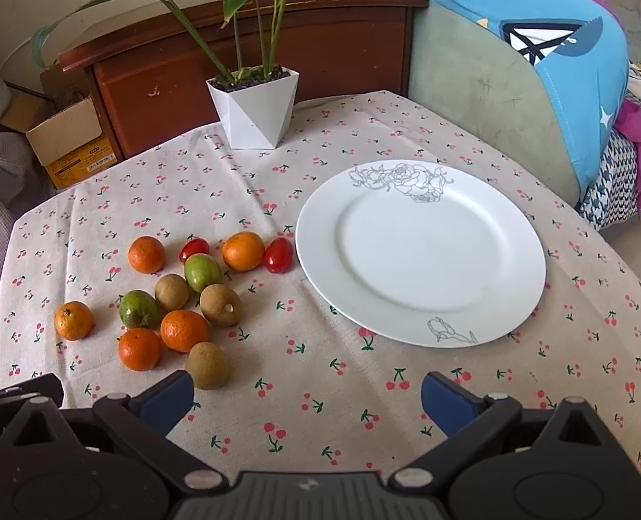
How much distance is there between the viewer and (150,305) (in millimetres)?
230

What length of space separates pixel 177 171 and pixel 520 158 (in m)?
0.43

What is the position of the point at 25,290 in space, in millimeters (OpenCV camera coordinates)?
(-293, 23, 266)

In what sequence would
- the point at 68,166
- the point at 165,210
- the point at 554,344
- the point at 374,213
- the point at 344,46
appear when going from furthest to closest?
the point at 68,166 → the point at 344,46 → the point at 165,210 → the point at 374,213 → the point at 554,344

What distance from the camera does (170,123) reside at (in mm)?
415

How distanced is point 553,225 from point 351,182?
20.8 centimetres

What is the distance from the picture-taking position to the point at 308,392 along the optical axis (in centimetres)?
20.9

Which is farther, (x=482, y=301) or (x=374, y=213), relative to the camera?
(x=374, y=213)

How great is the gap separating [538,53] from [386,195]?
26.6 cm

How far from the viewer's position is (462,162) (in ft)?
1.22

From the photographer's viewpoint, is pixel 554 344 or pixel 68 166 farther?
pixel 68 166

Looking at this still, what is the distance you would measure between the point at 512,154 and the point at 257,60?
0.35m

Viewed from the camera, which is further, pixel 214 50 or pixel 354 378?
pixel 214 50

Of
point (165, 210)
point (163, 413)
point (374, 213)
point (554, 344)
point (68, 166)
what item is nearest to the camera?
point (163, 413)

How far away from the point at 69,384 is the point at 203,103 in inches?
14.53

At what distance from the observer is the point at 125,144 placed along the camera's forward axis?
1.328ft

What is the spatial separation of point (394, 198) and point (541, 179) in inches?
8.94

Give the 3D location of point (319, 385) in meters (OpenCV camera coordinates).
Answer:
(0.000, 0.078, 0.212)

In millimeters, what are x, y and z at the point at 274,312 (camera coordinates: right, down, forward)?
(-32, 37, 249)

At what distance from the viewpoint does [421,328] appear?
222 mm

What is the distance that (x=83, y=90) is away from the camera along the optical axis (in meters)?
0.59

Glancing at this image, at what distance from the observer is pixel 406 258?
275 millimetres

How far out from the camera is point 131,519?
38mm
